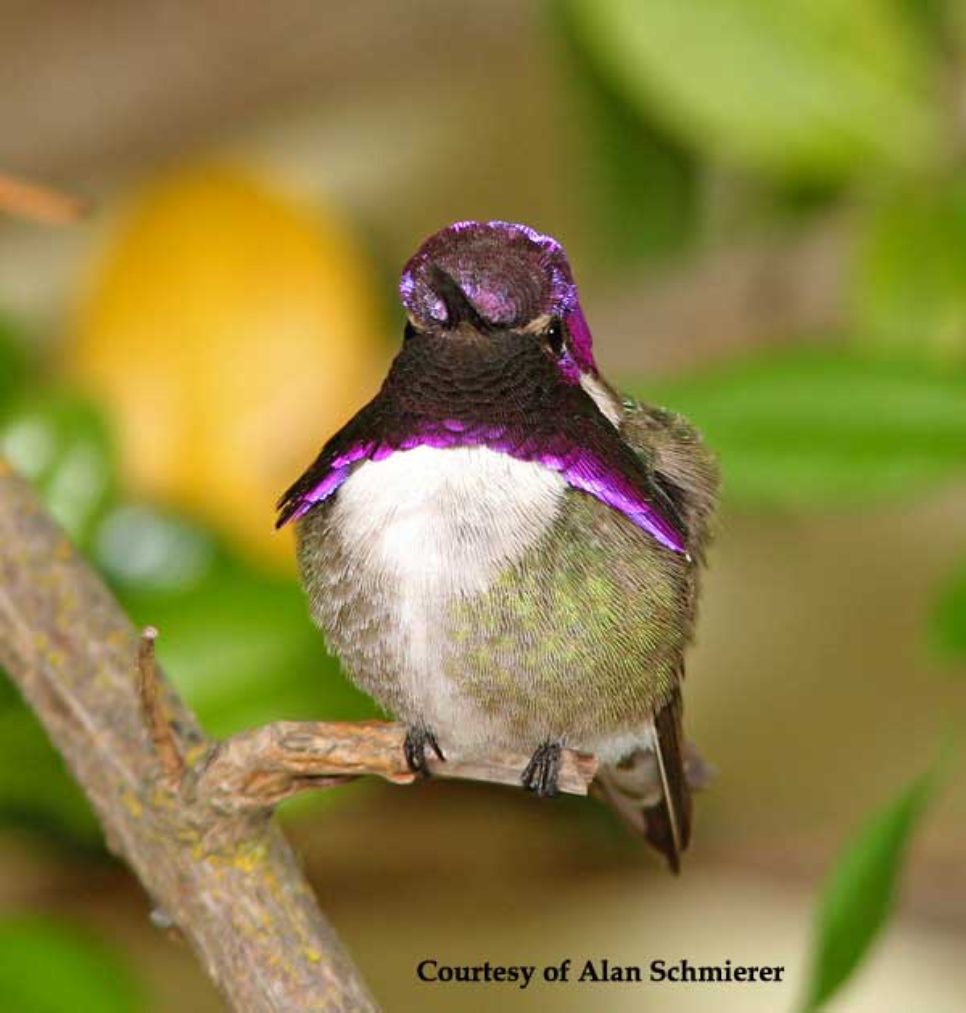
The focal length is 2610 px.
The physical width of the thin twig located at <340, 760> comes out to 5 mm.
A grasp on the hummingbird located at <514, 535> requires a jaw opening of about 37 mm.
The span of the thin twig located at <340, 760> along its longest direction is 36 mm.
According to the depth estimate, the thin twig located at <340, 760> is 236 mm from the camera.
